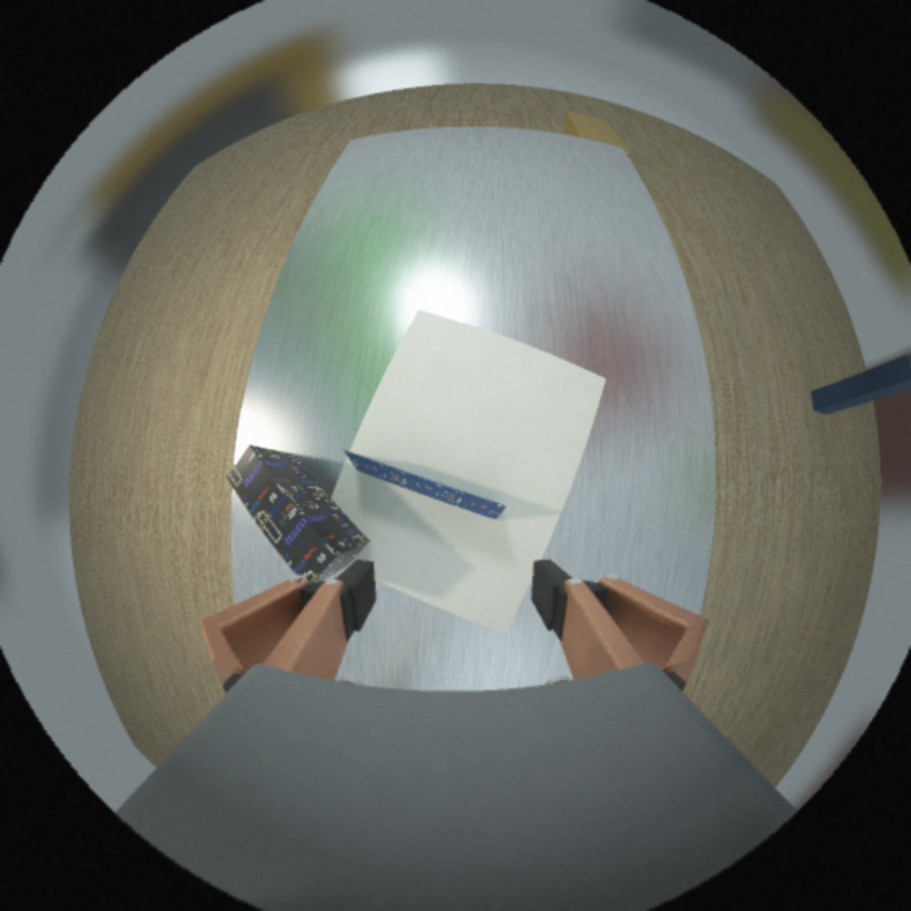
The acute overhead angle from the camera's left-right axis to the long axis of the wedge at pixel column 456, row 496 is 19°.
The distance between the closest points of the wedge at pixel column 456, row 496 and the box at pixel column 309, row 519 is 4.5 cm.
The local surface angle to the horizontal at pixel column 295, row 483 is 90°.
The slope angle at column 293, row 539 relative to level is 0°.
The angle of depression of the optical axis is 83°.
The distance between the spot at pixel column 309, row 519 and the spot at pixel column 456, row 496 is 13.6 cm.
